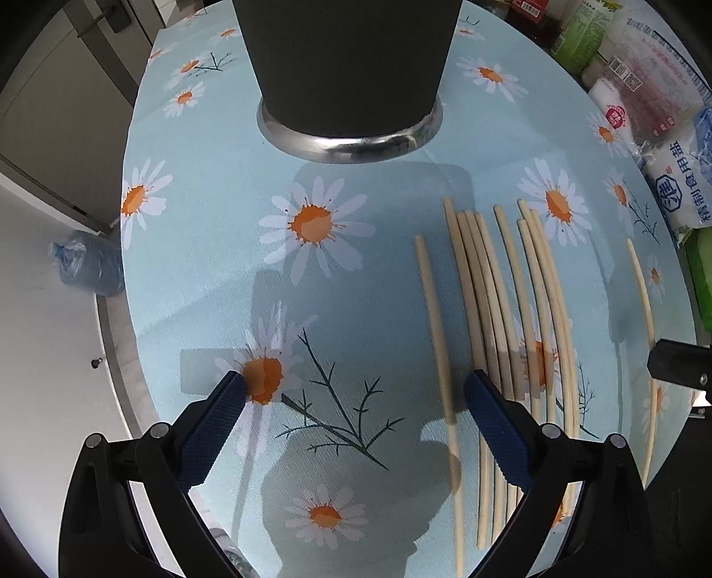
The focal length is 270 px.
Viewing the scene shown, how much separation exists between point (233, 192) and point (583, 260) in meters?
0.210

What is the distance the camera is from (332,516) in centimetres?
10.2

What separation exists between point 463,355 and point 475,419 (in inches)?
1.18

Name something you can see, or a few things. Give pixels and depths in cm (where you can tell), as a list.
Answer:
- blue water jug [85,267]
- daisy tablecloth [214,276]: 12.3 cm

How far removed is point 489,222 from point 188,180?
177 mm

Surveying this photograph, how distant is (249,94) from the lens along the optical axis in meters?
0.149

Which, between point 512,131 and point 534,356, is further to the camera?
point 512,131

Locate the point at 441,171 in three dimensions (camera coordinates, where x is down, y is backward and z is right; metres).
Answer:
(-0.069, -0.134, 0.046)

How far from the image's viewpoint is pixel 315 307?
0.121 metres

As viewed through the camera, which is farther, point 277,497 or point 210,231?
point 210,231

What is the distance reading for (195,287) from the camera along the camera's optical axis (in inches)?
4.80

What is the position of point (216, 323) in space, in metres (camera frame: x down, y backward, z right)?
(0.012, -0.119, -0.068)

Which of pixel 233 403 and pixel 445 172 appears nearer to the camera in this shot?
pixel 233 403

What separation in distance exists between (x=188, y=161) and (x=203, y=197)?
38mm

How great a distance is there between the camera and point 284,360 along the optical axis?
0.116 meters

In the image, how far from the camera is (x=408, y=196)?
5.16 inches

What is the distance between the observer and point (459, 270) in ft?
0.404

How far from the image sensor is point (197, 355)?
4.56 inches
